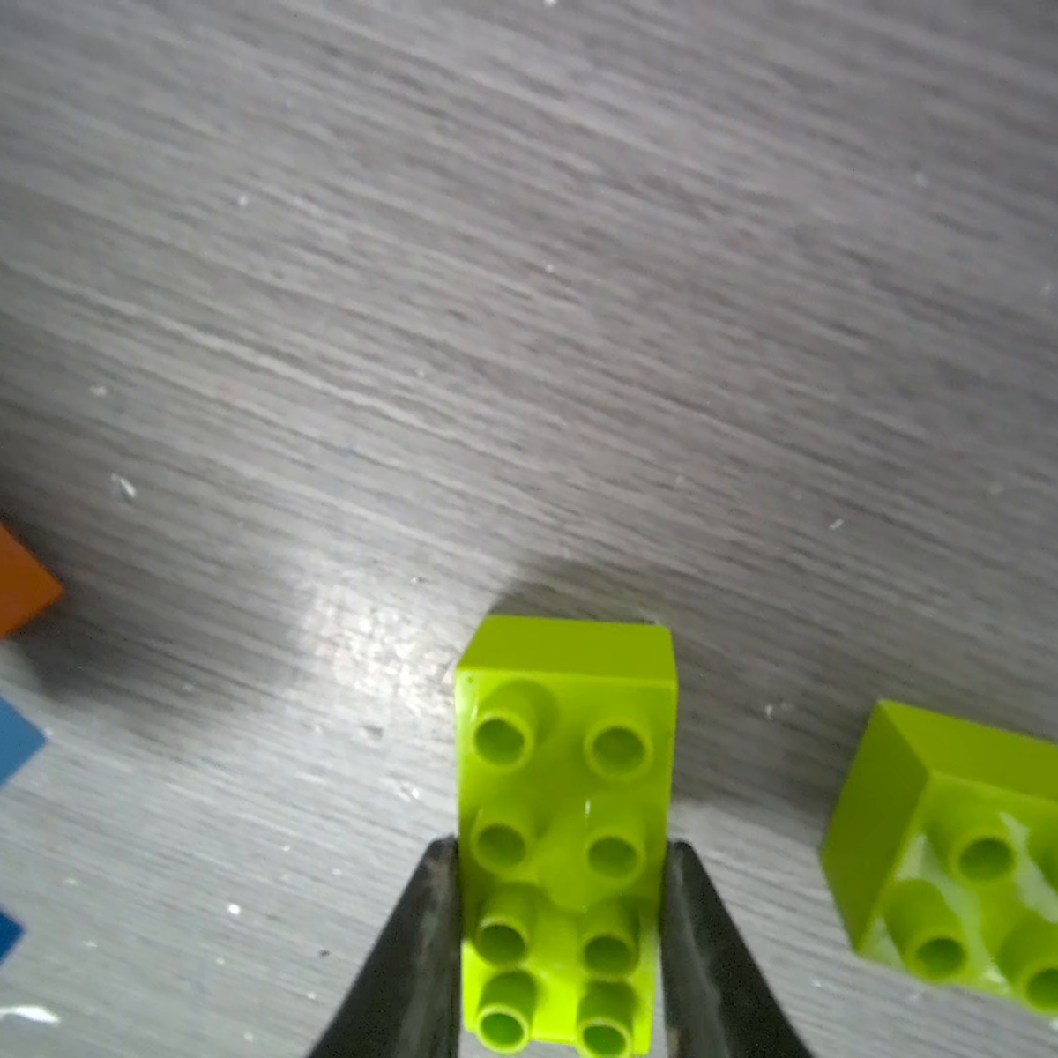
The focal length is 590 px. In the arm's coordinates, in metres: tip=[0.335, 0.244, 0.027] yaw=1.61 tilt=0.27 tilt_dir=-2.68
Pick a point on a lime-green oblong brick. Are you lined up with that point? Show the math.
Lime-green oblong brick: pixel (565, 732)
Going straight down, the gripper lands at: (620, 875)
Gap right in the picture ~ -0.007 m
Gap up in the picture ~ 0.028 m
Picture right, in the arm's axes = (cos(yaw), sin(yaw)) = (cos(1.61), sin(1.61)) = (-0.039, 0.999)
Picture up, in the arm's axes = (-sin(yaw), cos(yaw)) = (-0.999, -0.039)
Move = gap right * picture right + gap up * picture up = -0.007 * (-0.039, 0.999) + 0.028 * (-0.999, -0.039) = (-0.028, -0.008) m
New position = tip + move = (0.335, 0.244) + (-0.028, -0.008) = (0.307, 0.236) m
Length of the move = sqrt((-0.028)**2 + (-0.008)**2) = 0.029 m
Lined up (within 0.02 m)? 0.029 >= 0.02, so no
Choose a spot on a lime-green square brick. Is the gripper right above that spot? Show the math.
Lime-green square brick: pixel (984, 861)
Going straight down, the gripper lands at: (620, 875)
Gap right in the picture ~ 0.051 m
Gap up in the picture ~ 0.012 m
Picture right, in the arm's axes = (cos(yaw), sin(yaw)) = (cos(1.61), sin(1.61)) = (-0.039, 0.999)
Picture up, in the arm's axes = (-sin(yaw), cos(yaw)) = (-0.999, -0.039)
Move = gap right * picture right + gap up * picture up = 0.051 * (-0.039, 0.999) + 0.012 * (-0.999, -0.039) = (-0.014, 0.050) m
New position = tip + move = (0.335, 0.244) + (-0.014, 0.050) = (0.321, 0.294) m
Length of the move = sqrt((-0.014)**2 + 0.050**2) = 0.052 m
Lined up (within 0.02 m)? 0.052 >= 0.02, so no
